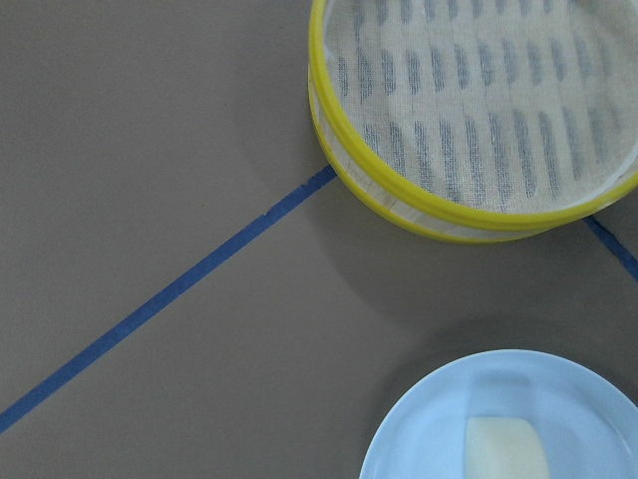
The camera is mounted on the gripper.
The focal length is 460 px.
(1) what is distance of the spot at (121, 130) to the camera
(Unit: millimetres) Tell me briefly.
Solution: Approximately 310 mm.
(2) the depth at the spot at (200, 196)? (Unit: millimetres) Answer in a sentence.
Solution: I'd estimate 305 mm.
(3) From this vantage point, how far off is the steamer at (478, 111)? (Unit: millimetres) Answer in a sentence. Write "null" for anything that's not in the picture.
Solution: The depth is 287 mm.
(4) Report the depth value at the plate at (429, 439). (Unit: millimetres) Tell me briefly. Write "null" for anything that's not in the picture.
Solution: Depth: 277 mm.
